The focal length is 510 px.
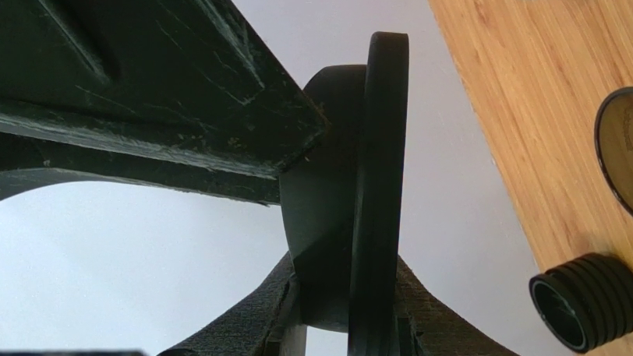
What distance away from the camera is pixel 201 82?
86mm

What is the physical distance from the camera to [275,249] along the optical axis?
708 millimetres

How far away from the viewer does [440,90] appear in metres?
0.754

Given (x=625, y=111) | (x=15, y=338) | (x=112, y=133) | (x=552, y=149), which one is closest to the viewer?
(x=112, y=133)

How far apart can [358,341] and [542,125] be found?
1.741 ft

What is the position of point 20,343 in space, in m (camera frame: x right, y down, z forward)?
(-0.399, 0.224, 0.698)

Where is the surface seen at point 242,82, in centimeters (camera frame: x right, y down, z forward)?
(-1.2, -1.6, 8.5)

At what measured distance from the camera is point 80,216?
713mm

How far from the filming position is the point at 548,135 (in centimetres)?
55.9

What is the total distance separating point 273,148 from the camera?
0.083 meters

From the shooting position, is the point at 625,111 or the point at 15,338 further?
the point at 15,338

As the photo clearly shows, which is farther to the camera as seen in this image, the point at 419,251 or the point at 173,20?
the point at 419,251

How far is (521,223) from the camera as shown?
28.35 inches

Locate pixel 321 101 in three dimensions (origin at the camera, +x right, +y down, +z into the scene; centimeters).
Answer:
(0.1, -1.7, 11.7)

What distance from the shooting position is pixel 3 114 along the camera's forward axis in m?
0.086

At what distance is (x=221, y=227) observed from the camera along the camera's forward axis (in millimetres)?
712

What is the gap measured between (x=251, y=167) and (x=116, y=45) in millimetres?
31

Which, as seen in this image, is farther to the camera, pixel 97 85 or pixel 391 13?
pixel 391 13

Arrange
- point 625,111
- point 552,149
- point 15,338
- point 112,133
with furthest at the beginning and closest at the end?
point 15,338 → point 552,149 → point 625,111 → point 112,133

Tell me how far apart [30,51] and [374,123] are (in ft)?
0.208

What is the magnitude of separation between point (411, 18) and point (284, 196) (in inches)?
28.28

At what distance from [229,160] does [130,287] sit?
0.682m
